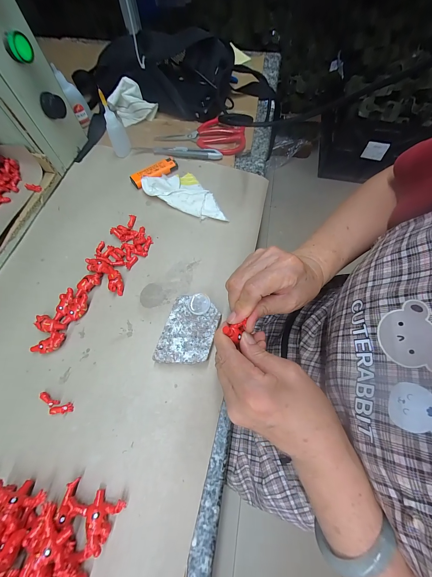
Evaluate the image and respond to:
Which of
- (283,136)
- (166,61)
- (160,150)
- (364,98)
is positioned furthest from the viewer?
(283,136)

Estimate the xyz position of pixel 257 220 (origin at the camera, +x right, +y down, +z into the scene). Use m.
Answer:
(0.066, -0.108, 0.365)

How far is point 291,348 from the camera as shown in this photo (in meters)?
0.334

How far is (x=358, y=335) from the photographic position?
205mm

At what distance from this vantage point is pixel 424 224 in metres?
0.198

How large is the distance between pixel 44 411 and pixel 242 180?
1.381ft

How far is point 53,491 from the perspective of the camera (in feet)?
0.729

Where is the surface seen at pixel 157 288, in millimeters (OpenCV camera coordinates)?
(-79, 0, 311)

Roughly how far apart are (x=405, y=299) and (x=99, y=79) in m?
0.653

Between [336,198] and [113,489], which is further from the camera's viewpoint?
[336,198]

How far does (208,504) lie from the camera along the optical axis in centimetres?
22.6

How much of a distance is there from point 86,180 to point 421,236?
0.472m

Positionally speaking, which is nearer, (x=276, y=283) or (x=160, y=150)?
(x=276, y=283)

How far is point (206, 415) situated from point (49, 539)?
0.158 metres

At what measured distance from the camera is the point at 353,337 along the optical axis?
20.8 cm

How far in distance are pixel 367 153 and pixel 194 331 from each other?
155.8cm

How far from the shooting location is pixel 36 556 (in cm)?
18.4

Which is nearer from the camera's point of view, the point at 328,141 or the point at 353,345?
the point at 353,345

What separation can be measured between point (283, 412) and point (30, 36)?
0.533m

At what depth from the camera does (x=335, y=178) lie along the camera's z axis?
1474 mm

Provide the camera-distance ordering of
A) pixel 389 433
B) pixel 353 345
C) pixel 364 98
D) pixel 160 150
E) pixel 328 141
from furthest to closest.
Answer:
1. pixel 328 141
2. pixel 364 98
3. pixel 160 150
4. pixel 353 345
5. pixel 389 433

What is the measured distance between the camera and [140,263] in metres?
0.326

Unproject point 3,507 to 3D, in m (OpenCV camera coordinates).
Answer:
(-0.186, 0.193, 0.201)
